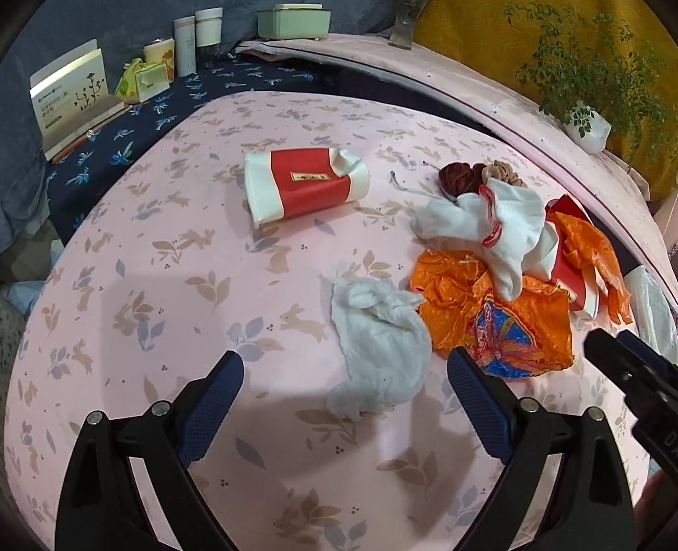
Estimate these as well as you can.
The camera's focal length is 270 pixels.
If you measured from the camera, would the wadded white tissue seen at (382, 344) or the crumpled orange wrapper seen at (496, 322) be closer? Comparing the wadded white tissue seen at (382, 344) with the crumpled orange wrapper seen at (496, 322), the nearer to the camera is the wadded white tissue.
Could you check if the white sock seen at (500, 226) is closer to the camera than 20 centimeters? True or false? true
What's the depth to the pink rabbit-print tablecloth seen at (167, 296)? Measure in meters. From the viewpoint of this photo, the pink rabbit-print tablecloth seen at (167, 296) is 0.152 meters away.
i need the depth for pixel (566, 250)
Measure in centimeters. The range from the camera to pixel (566, 250) is 17.4 centimeters.
